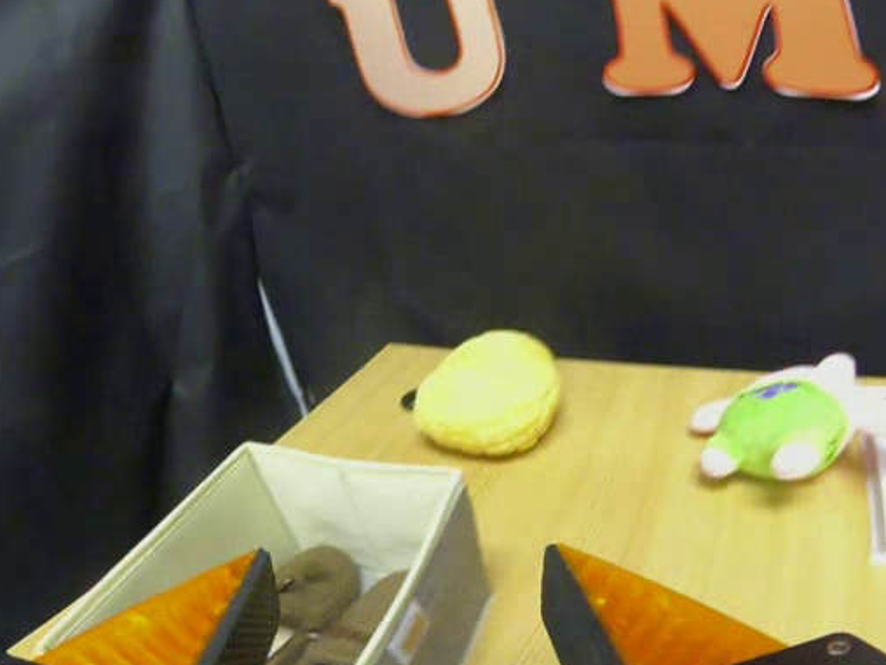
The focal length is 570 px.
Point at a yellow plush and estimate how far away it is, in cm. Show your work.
Location: (489, 393)
Edge pixels: (415, 392), (558, 392)
Apparent size = 558 - 415 = 143 px
Real size ≈ 15.6 cm
Distance = focal length × real size / apparent size = 570 × 15.6 / 143 = 62.2 cm
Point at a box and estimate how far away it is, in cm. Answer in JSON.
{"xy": [279, 503], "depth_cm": 44.3}
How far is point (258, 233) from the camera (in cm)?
118.6
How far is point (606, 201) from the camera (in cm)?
76.5
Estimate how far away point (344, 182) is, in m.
1.02
